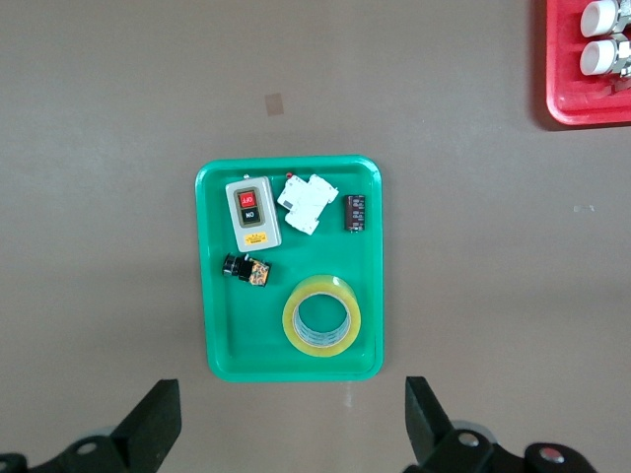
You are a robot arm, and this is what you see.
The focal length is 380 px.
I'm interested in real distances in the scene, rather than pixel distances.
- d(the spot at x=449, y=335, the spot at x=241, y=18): 558mm.
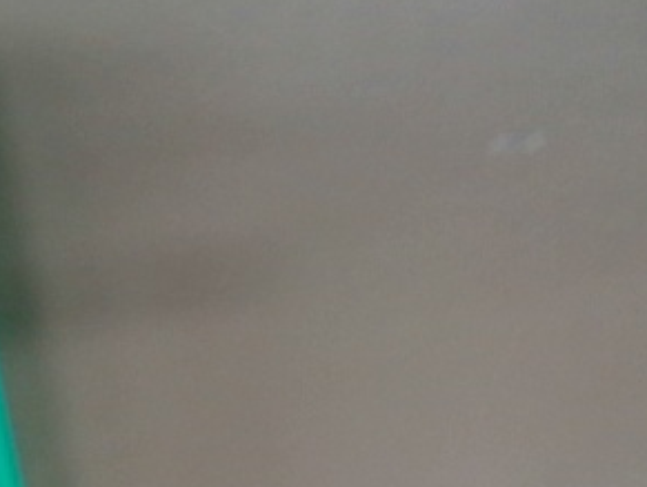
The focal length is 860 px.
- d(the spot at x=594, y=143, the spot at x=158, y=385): 298mm.
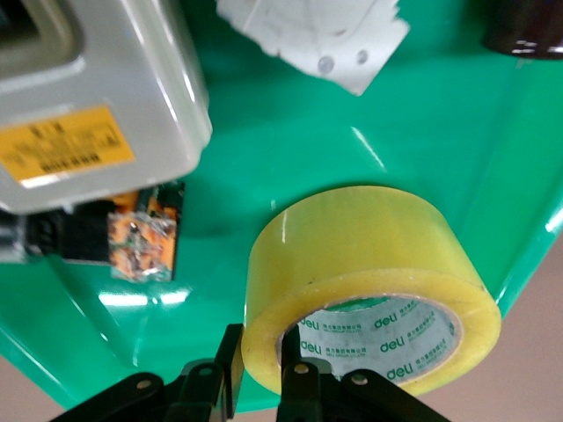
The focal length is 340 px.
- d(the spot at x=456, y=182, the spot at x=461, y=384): 262mm.
